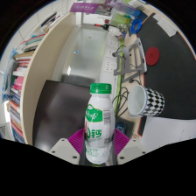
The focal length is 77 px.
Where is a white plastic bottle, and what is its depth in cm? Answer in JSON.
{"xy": [99, 122], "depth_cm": 10.4}
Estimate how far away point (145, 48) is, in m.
0.236
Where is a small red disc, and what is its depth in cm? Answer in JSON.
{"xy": [154, 56], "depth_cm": 18.8}
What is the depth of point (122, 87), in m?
0.432
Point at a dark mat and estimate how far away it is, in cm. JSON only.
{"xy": [61, 103], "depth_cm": 33.9}
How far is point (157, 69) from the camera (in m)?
0.184
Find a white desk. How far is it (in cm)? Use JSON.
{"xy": [87, 54], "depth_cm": 48.0}
